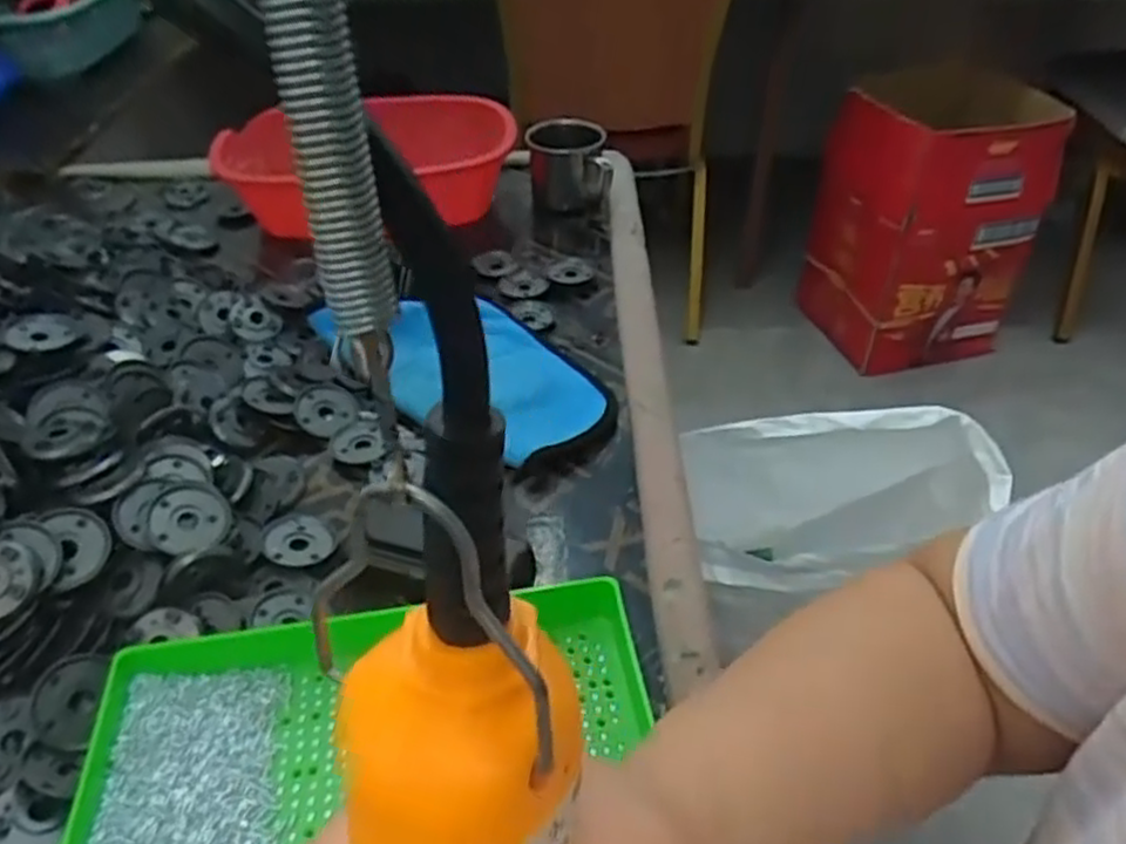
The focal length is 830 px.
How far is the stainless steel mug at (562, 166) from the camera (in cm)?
82.6
